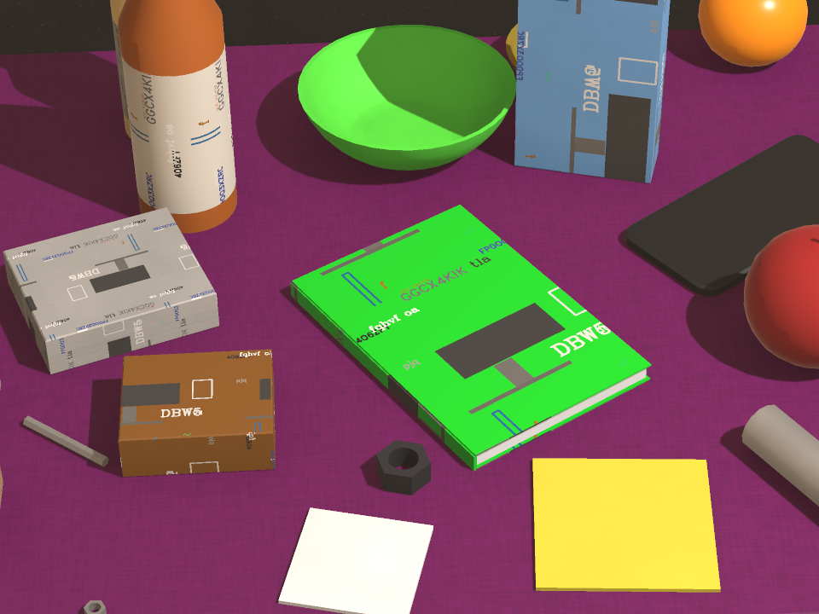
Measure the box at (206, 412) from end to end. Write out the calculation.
True size ≈ 8.2 cm
Edge pixels: (119, 416), (274, 409)
Apparent size = √((274 - 119)² + (416 - 409)²) = 155 px
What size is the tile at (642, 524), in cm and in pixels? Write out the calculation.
True size ≈ 9.2 cm
Edge pixels: (534, 524), (713, 525)
Apparent size = √((713 - 534)² + (525 - 524)²) = 179 px
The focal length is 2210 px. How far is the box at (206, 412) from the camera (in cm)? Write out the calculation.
Depth = focal length · true size / apparent size = 2210 · 8.2 / 155 = 116.9 cm
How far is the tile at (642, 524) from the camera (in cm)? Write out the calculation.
Depth = focal length · true size / apparent size = 2210 · 9.2 / 179 = 113.6 cm
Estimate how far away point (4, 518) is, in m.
1.160
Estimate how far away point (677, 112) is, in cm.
142.7
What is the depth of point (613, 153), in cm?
136.1
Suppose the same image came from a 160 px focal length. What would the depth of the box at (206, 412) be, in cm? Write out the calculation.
Depth = focal length · true size / apparent size = 160 · 8.2 / 155 = 8.5 cm
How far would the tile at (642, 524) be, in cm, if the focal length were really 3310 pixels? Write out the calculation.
Depth = focal length · true size / apparent size = 3310 · 9.2 / 179 = 170.1 cm
